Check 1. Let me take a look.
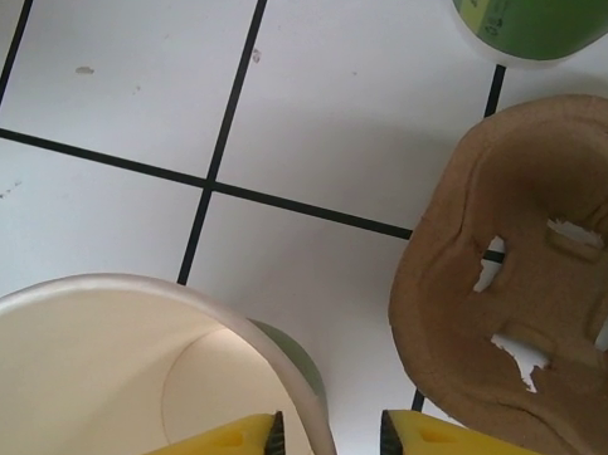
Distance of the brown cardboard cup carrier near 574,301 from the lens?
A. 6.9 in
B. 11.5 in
A.
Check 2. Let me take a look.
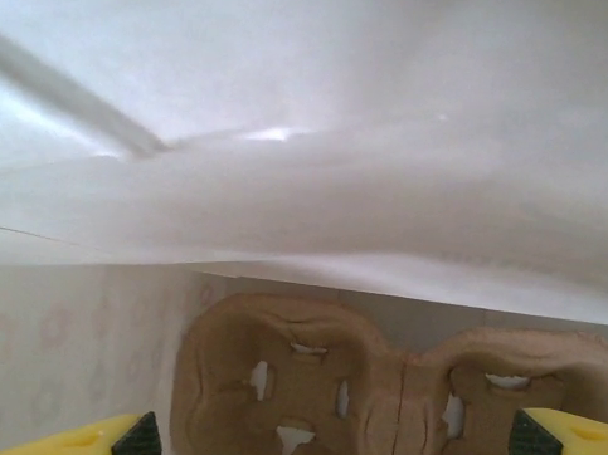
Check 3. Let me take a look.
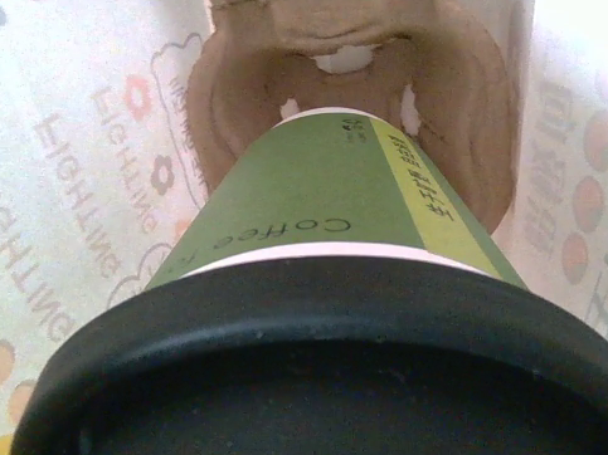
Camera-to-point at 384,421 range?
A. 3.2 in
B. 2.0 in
B.
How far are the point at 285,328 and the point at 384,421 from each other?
0.6 in
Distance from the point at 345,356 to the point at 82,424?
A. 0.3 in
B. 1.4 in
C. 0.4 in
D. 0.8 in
B.
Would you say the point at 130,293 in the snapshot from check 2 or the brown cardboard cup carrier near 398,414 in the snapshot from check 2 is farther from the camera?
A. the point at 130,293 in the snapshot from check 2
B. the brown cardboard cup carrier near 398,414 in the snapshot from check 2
A.
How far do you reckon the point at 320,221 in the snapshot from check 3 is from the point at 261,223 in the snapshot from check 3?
0.4 in
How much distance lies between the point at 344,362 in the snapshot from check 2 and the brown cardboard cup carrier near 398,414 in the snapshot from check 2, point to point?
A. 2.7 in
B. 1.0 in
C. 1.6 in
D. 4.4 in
C.
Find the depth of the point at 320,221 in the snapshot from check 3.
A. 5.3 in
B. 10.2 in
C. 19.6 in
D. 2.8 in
D.
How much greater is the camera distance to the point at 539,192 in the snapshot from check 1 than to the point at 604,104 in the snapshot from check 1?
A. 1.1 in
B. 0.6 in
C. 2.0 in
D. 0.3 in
A.
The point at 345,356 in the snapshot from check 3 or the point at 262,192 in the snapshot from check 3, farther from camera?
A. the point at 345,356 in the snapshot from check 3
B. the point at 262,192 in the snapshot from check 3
B.
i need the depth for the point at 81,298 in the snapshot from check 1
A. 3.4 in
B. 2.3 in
A.
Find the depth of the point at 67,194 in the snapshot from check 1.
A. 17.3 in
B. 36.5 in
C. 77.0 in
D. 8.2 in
D.
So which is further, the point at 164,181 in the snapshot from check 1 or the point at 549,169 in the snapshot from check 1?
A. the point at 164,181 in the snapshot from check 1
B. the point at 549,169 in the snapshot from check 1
A.
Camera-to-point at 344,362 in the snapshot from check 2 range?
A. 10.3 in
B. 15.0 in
A.
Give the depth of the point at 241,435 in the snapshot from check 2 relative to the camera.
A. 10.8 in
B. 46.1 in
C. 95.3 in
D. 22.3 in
A.
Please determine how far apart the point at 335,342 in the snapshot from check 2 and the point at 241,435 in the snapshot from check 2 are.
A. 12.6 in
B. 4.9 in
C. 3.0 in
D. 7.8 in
C.
